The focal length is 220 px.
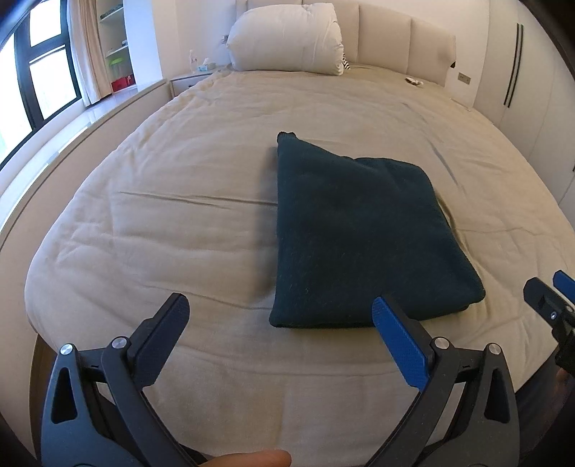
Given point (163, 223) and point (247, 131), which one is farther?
point (247, 131)

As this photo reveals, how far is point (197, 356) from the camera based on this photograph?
0.156m

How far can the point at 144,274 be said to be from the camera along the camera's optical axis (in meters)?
0.201

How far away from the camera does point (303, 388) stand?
0.470ft

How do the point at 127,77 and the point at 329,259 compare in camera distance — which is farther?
the point at 127,77

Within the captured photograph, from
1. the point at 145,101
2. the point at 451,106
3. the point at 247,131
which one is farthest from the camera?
the point at 145,101

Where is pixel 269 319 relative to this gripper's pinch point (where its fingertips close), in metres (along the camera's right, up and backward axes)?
(-0.010, -0.032, -0.038)

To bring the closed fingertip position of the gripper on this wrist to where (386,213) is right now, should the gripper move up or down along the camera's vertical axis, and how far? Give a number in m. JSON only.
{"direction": "up", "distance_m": 0.056}

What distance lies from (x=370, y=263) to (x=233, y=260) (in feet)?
0.420

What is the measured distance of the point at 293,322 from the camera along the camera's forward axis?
162mm

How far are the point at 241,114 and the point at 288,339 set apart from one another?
47.3 centimetres

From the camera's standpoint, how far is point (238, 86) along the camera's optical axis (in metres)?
0.642

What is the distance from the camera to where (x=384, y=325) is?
94 millimetres

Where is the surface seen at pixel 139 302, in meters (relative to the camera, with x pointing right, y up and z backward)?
(-0.141, -0.066, -0.181)

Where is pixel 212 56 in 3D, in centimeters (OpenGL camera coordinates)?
(-54.8, 141.6, -128.4)

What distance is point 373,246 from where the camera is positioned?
0.184 metres

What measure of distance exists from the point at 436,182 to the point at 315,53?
0.932 meters

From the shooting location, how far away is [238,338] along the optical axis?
169 mm

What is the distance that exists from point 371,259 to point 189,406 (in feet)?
0.642

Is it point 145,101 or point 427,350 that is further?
point 145,101

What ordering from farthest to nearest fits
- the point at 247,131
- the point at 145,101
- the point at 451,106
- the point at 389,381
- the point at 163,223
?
the point at 145,101
the point at 451,106
the point at 247,131
the point at 163,223
the point at 389,381

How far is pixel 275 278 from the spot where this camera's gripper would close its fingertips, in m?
0.075

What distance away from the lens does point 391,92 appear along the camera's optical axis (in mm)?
710

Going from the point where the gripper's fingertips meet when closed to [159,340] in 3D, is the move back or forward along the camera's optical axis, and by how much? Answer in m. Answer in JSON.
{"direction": "back", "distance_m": 0.056}

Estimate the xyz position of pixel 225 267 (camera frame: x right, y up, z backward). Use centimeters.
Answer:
(-5.5, -3.1, -21.0)

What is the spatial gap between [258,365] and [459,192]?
402 mm

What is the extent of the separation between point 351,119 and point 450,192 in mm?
287
